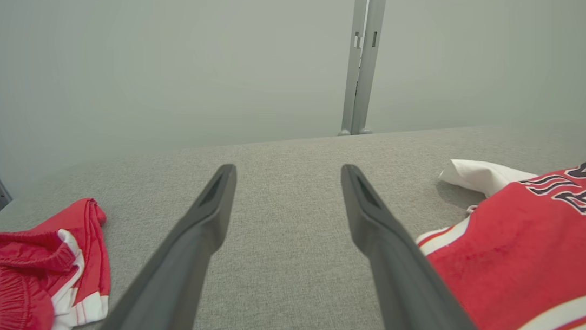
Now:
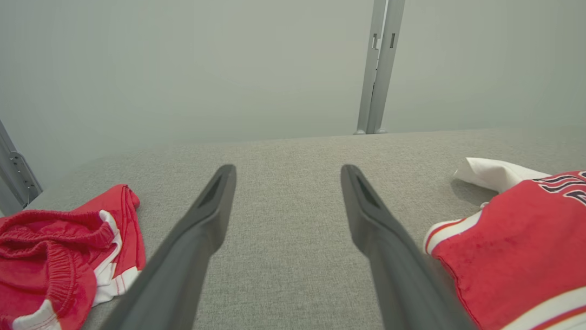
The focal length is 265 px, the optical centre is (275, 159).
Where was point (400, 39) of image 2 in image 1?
[382, 38]
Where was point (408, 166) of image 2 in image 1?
[393, 168]
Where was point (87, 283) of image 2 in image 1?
[43, 313]
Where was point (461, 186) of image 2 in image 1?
[447, 188]
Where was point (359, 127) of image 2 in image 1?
[343, 127]
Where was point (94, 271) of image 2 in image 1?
[52, 298]
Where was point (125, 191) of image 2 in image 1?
[89, 206]
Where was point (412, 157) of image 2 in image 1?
[396, 159]
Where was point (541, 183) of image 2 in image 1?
[529, 185]
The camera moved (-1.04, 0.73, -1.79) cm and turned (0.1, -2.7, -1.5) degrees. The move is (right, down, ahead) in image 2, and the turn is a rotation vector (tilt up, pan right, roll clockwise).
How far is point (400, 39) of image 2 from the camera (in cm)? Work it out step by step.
Match in image 1: (382, 38)
Lens distortion: small
Without the rotation = (382, 38) rotated by (-0.1, 2.7, 1.5) degrees = (400, 39)
Parallax in x = 400 - 400 = 0 px, too small to triangulate
Estimated depth ≈ 65.3 cm
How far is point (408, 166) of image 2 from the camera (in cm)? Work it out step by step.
Match in image 1: (393, 168)
Lens distortion: small
Without the rotation = (393, 168) rotated by (-0.1, 2.7, 1.5) degrees = (408, 172)
Parallax in y = 172 - 166 = 6 px, too small to triangulate
Estimated depth ≈ 35.2 cm
